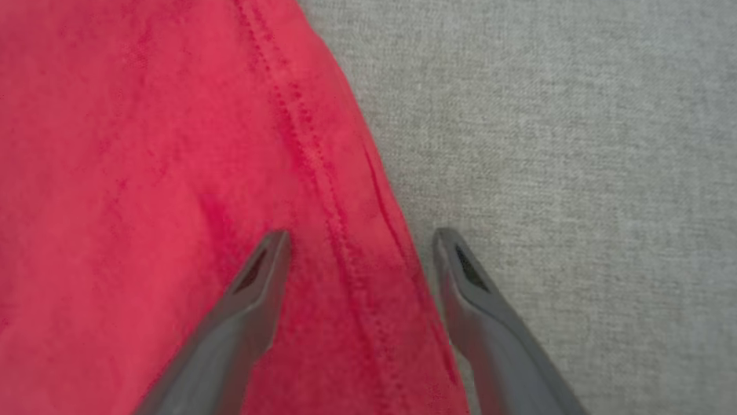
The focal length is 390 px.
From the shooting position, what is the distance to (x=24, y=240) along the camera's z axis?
0.369 ft

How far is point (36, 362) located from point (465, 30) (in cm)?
15.6

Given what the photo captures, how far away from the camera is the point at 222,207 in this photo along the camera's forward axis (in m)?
0.11

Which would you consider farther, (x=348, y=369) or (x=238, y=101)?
(x=238, y=101)

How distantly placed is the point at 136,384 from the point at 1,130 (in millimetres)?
96

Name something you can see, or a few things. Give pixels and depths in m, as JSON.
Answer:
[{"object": "stitched hem", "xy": [311, 145], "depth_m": 0.111}]

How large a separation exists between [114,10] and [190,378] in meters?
0.13

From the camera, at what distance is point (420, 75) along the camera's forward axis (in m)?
0.11

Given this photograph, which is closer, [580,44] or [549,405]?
[549,405]

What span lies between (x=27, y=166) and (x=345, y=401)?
0.12 m

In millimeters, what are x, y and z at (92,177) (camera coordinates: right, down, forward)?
(-84, -9, 116)

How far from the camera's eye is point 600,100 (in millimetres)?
107

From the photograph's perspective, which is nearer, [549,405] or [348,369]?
[549,405]

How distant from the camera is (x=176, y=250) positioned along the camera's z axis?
106mm

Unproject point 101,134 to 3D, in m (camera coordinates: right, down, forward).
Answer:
(-0.083, -0.023, 0.120)

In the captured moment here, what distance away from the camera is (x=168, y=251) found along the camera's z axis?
4.20 inches

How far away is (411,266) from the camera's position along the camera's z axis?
10.0cm

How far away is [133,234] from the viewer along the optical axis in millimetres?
110
